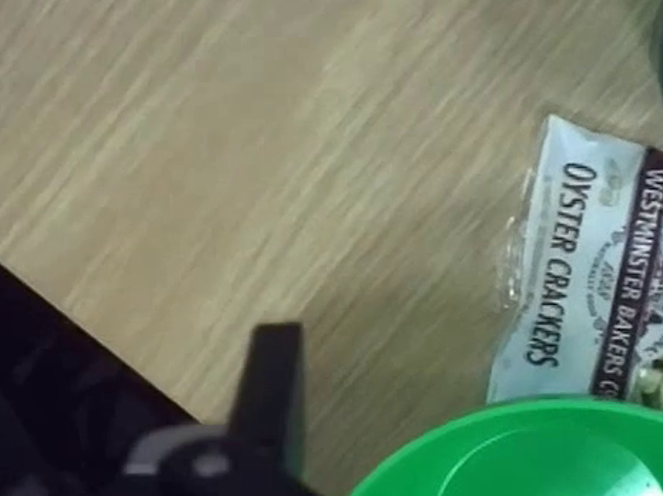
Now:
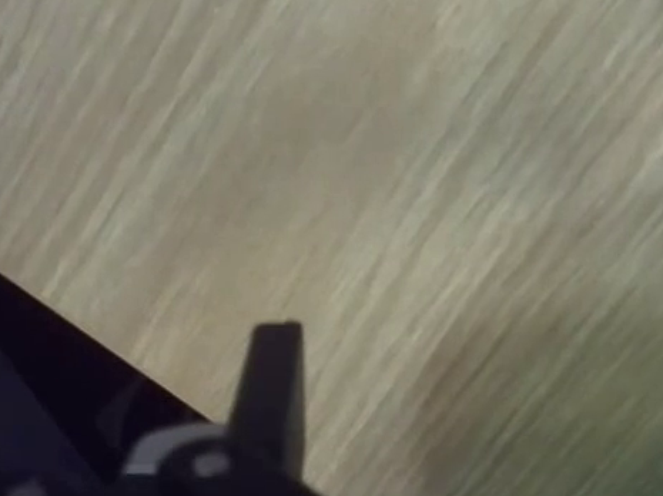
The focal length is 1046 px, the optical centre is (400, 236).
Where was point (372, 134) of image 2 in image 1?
[268, 145]
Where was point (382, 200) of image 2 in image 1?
[272, 194]
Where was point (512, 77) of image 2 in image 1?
[372, 112]
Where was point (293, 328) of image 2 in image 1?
on the gripper
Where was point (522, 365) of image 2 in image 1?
[365, 324]
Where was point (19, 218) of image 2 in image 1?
out of view
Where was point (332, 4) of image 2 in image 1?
[247, 49]
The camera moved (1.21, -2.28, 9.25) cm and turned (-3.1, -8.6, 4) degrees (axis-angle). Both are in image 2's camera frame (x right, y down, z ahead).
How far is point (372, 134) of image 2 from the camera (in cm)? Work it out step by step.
Same point in image 1: (268, 145)
Lens distortion: small
Corrected for the turn = (268, 145) rotated by (3.1, 8.6, -4) degrees = (417, 93)
Shift in x = 417 - 372 = 45 px
Pixels from centre = 417 - 400 = 17 px
Depth = (focal length · move right - pixels from centre · move ahead) / shift = (1046 · 1.21 - 17 · 9.25) / 45 = (1265.66 - 157.25) / 45 = 1108.41 / 45 = 24.6 cm
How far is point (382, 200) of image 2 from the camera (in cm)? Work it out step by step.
Same point in image 1: (272, 194)
Lens distortion: small
Corrected for the turn = (272, 194) rotated by (3.1, 8.6, -4) degrees = (425, 141)
Shift in y = 141 - 200 = -59 px
Pixels from centre = 141 - 236 = -95 px
Depth = (focal length · move down - pixels from centre · move ahead) / shift = (1046 · (-2.28) - (-95) · 9.25) / (-59) = (-2384.88 - (-878.75)) / (-59) = -1506.13 / (-59) = 25.5 cm
